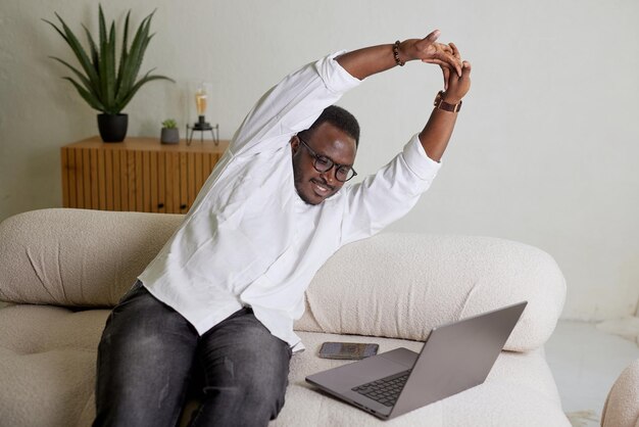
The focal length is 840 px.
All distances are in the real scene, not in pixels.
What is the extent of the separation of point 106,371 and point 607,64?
2.80 metres

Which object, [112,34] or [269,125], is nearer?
[269,125]

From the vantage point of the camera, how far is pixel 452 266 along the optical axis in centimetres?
226

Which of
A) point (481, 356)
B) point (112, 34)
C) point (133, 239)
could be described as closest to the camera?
point (481, 356)

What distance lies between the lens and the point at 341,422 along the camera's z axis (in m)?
1.81

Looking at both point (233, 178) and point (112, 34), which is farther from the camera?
point (112, 34)

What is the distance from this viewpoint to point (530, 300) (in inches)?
86.9

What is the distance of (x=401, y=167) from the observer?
2.29 m

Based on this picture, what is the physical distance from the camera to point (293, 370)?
207cm

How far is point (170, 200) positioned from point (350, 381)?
76.8 inches

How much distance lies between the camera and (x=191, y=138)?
3.90 m

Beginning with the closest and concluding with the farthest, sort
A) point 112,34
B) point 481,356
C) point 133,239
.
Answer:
point 481,356
point 133,239
point 112,34

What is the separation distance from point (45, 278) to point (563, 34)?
2.52 meters

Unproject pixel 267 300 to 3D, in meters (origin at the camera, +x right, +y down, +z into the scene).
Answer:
(-0.13, 0.21, 2.06)

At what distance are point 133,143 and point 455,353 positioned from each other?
7.83ft

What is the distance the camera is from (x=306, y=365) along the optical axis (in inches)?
82.4

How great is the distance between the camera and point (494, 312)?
1.85m

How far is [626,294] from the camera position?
3.91 m

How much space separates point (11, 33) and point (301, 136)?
2352mm

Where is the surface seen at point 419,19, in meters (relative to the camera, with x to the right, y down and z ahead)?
(0.45, -0.88, 3.82)

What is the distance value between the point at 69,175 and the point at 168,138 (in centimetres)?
47

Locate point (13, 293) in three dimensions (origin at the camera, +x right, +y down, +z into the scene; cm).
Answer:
(-87, 23, 239)

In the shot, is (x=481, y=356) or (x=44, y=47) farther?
(x=44, y=47)
